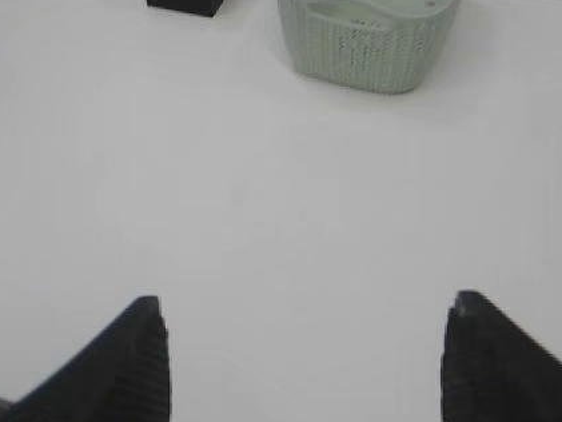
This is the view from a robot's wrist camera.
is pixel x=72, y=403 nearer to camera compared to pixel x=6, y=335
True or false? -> True
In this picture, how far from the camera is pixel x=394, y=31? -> 50.6 cm
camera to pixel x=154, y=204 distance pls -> 49.1 cm
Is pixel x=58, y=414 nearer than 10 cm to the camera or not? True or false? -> True
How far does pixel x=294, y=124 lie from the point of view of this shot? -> 54.8 cm
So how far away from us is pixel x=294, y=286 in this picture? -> 44.4 cm
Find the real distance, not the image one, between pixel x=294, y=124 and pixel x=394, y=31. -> 11.2 cm
